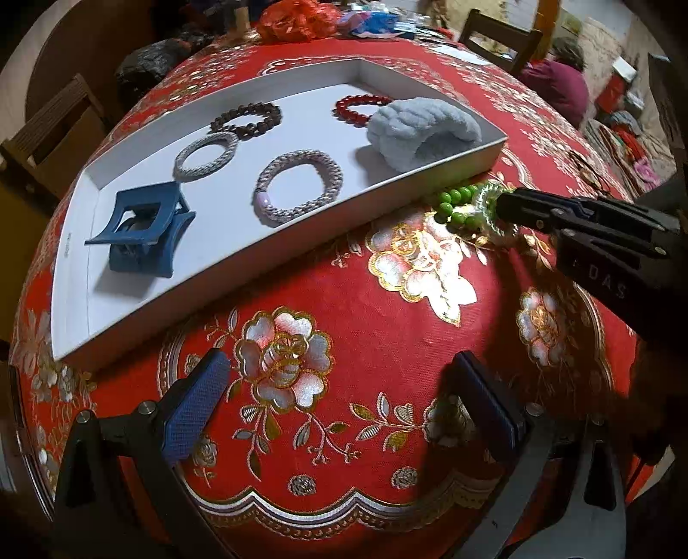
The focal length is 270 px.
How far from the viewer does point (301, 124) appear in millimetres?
204

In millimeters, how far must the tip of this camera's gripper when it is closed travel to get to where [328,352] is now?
13

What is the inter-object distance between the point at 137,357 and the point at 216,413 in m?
0.060

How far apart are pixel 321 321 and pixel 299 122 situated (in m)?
0.184

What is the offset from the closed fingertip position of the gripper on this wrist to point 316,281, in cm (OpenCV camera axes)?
(-1.2, -3.5, 0.4)

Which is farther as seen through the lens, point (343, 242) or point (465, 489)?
point (343, 242)

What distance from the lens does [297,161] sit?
17.3cm

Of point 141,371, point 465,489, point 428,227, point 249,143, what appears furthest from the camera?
point 249,143

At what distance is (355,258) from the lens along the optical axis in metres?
0.141

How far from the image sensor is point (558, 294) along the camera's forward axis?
131 millimetres

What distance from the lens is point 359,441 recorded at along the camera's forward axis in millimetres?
99

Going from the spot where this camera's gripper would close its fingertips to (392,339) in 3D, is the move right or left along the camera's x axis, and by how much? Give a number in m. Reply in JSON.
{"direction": "right", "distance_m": 0.025}

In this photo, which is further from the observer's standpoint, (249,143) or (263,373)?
(249,143)

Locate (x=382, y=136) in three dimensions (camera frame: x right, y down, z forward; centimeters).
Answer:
(2.7, -9.4, 15.3)

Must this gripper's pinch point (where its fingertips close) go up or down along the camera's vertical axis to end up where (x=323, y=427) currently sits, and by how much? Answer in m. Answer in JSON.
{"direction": "down", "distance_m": 0.028}

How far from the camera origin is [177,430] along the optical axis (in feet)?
0.208

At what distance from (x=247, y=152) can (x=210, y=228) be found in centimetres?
7.9

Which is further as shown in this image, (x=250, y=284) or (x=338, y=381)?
(x=250, y=284)

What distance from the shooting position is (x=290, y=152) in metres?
0.171

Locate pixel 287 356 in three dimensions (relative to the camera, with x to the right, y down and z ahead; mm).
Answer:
(-24, 34, 117)

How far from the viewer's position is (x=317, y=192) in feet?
0.527

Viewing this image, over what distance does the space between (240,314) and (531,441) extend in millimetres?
133

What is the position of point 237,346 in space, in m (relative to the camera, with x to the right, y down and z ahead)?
(-0.049, 0.031, 0.119)

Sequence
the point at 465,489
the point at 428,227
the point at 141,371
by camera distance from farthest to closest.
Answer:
the point at 428,227, the point at 141,371, the point at 465,489

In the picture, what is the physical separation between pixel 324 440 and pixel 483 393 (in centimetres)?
6.8

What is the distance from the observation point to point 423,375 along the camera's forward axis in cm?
11.3

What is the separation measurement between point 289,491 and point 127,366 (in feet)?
0.363
